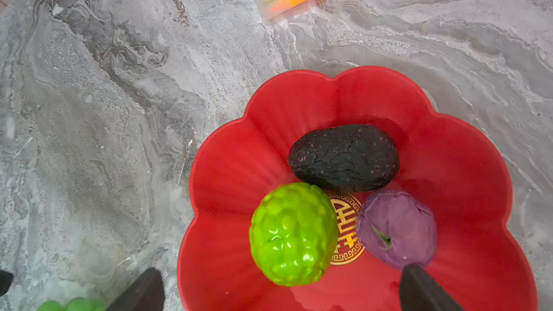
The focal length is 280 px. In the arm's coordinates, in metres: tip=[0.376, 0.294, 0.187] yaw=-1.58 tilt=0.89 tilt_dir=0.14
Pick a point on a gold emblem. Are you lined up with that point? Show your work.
Gold emblem: at (347, 205)
Spot straight below the gripper: (313, 269)
Gap right in the picture ≈ 0.029 m
Gap up in the picture ≈ 0.048 m
Picture right, in the arm's axes = (cos(yaw), sin(yaw)) = (cos(-1.58), sin(-1.58)) = (-0.009, -1.000)
Picture up, in the arm's axes = (-sin(yaw), cos(yaw)) = (1.000, -0.009)
Move = gap right × picture right + gap up × picture up = 0.029 × (-0.009, -1.000) + 0.048 × (1.000, -0.009) = (0.048, -0.029) m
Goal = tip + move = (0.376, 0.294) + (0.048, -0.029) = (0.424, 0.265) m
Distance to move = √(0.048² + (-0.029)²) = 0.056 m
Lined up (within 0.02 m)? 0.056 ≥ 0.02, so no
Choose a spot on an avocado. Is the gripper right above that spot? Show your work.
Avocado: at (344, 158)
Spot straight below the gripper: (313, 269)
Gap right in the picture ≈ 0.027 m
Gap up in the picture ≈ 0.075 m
Picture right, in the arm's axes = (cos(yaw), sin(yaw)) = (cos(-1.58), sin(-1.58)) = (-0.009, -1.000)
Picture up, in the arm's axes = (-sin(yaw), cos(yaw)) = (1.000, -0.009)
Move = gap right × picture right + gap up × picture up = 0.027 × (-0.009, -1.000) + 0.075 × (1.000, -0.009) = (0.075, -0.028) m
Goal = tip + move = (0.376, 0.294) + (0.075, -0.028) = (0.451, 0.266) m
Distance to move = √(0.075² + (-0.028)²) = 0.080 m
Lined up (within 0.02 m)? 0.080 ≥ 0.02, so no
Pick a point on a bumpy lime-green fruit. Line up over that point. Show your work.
Bumpy lime-green fruit: at (294, 223)
Spot straight below the gripper: (313, 269)
Gap right in the picture ≈ -0.011 m
Gap up in the picture ≈ 0.028 m
Picture right, in the arm's axes = (cos(yaw), sin(yaw)) = (cos(-1.58), sin(-1.58)) = (-0.009, -1.000)
Picture up, in the arm's axes = (-sin(yaw), cos(yaw)) = (1.000, -0.009)
Move = gap right × picture right + gap up × picture up = -0.011 × (-0.009, -1.000) + 0.028 × (1.000, -0.009) = (0.028, 0.011) m
Goal = tip + move = (0.376, 0.294) + (0.028, 0.011) = (0.404, 0.305) m
Distance to move = √(0.028² + 0.011²) = 0.030 m
Already lined up (within 0.02 m)? 0.030 ≥ 0.02, so no
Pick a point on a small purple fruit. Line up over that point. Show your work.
Small purple fruit: at (395, 219)
Spot straight below the gripper: (313, 269)
Gap right in the picture ≈ 0.061 m
Gap up in the picture ≈ 0.032 m
Picture right, in the arm's axes = (cos(yaw), sin(yaw)) = (cos(-1.58), sin(-1.58)) = (-0.009, -1.000)
Picture up, in the arm's axes = (-sin(yaw), cos(yaw)) = (1.000, -0.009)
Move = gap right × picture right + gap up × picture up = 0.061 × (-0.009, -1.000) + 0.032 × (1.000, -0.009) = (0.031, -0.061) m
Goal = tip + move = (0.376, 0.294) + (0.031, -0.061) = (0.407, 0.233) m
Distance to move = √(0.031² + (-0.061)²) = 0.068 m
Already lined up (within 0.02 m)? 0.068 ≥ 0.02, so no
